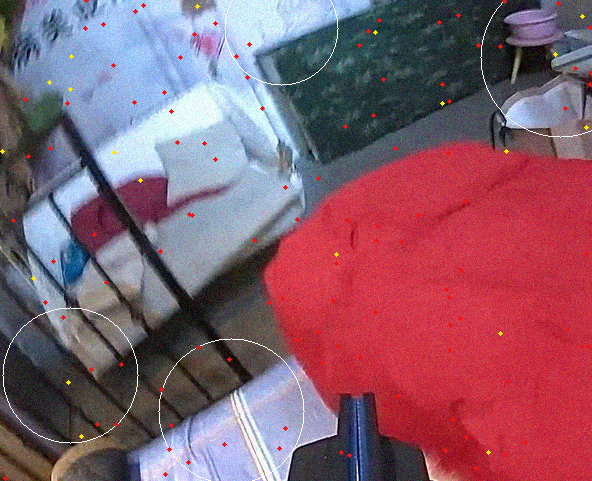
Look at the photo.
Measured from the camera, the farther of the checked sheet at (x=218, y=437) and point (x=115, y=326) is point (x=115, y=326).
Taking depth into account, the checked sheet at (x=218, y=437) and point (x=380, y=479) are 2.1ft apart.
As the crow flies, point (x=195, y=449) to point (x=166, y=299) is 3.0ft.
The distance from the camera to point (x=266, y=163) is 5.7ft.
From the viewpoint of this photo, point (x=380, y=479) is 0.3ft away.
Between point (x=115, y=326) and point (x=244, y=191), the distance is 2.3ft.
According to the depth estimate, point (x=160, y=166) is 5.6ft from the camera.
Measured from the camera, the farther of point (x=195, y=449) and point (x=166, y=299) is point (x=166, y=299).
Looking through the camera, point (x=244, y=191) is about 5.5ft away.
